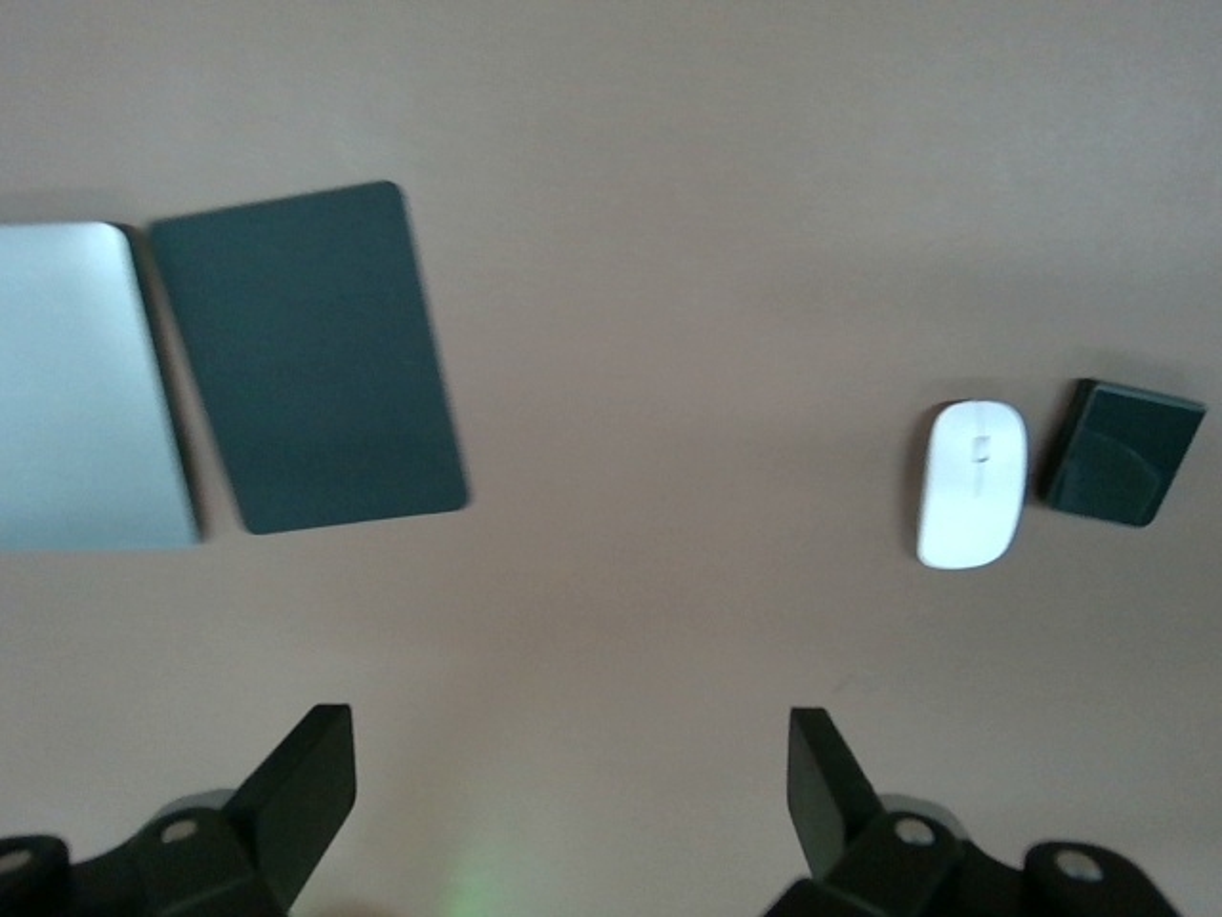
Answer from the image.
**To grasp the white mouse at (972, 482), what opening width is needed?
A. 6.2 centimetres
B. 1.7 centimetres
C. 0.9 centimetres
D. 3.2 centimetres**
A

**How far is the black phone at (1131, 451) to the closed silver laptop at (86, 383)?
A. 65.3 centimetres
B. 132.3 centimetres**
A

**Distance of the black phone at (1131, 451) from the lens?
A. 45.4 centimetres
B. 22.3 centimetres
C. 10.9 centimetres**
A

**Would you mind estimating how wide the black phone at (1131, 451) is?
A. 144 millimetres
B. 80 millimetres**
B

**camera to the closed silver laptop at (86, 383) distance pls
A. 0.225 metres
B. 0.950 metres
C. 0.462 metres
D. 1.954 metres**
C

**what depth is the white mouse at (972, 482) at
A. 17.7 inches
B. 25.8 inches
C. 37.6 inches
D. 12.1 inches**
A

